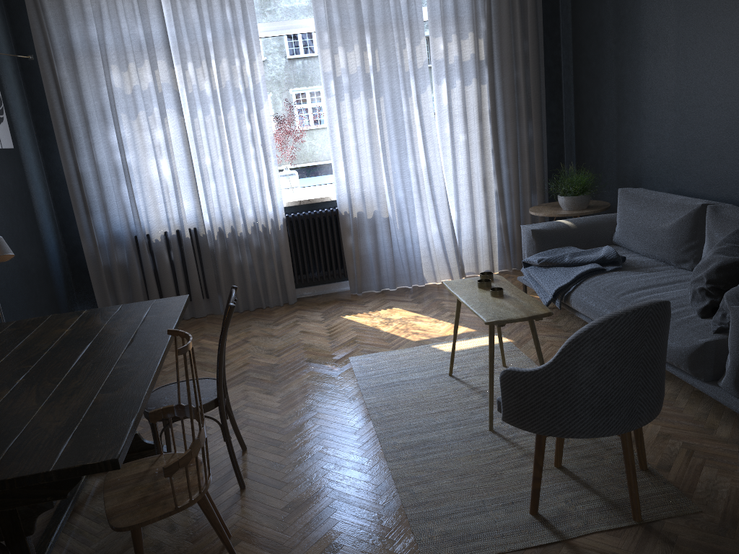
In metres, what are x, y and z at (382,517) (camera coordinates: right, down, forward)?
(0.05, 0.87, 2.42)

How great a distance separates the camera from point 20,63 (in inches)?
188

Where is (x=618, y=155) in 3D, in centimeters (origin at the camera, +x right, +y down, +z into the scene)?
(186, -98, 478)

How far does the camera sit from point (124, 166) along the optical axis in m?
4.90

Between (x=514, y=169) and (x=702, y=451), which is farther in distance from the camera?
(x=514, y=169)

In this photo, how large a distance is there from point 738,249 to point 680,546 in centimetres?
147

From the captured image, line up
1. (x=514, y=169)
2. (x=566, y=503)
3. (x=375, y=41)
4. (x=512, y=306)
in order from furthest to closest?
(x=514, y=169), (x=375, y=41), (x=512, y=306), (x=566, y=503)

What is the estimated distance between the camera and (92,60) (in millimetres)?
4706

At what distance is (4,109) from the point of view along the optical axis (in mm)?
4414

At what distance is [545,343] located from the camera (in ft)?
12.8

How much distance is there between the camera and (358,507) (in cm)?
250

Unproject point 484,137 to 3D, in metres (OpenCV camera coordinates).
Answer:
(0.95, -1.23, 5.26)

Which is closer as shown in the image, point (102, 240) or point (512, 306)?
point (512, 306)

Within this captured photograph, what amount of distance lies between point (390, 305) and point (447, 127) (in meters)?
1.54

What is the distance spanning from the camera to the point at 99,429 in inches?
69.5

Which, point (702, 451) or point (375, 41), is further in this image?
point (375, 41)

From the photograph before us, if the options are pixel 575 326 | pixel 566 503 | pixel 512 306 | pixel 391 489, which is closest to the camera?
pixel 566 503

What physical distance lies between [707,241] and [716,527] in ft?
5.53

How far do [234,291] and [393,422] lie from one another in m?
1.04

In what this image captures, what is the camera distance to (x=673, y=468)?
2512 millimetres

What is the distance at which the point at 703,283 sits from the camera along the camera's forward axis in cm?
291

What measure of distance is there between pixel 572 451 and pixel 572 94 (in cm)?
359

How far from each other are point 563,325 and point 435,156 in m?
1.84
